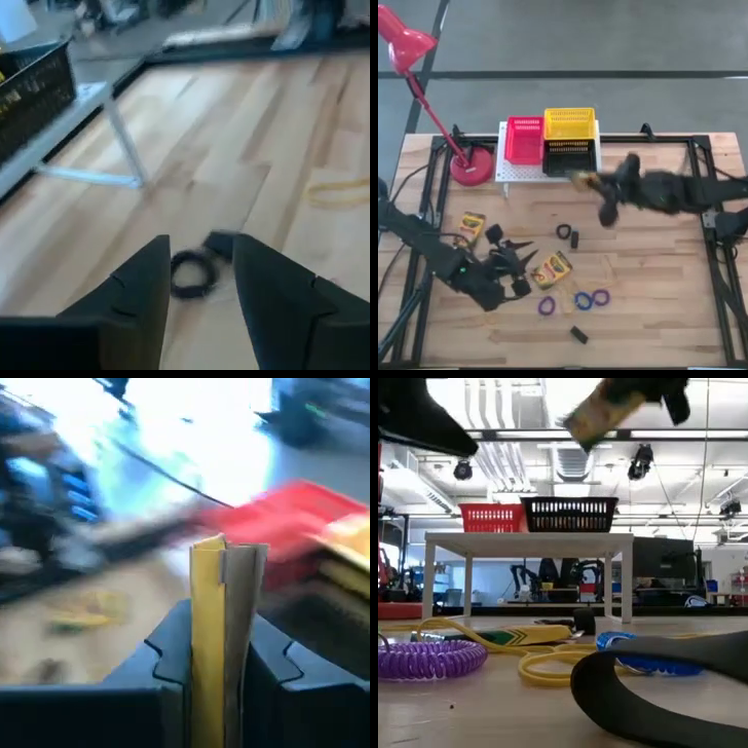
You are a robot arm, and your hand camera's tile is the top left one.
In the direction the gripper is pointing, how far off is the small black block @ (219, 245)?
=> 179 millimetres.
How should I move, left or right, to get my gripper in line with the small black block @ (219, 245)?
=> Right.
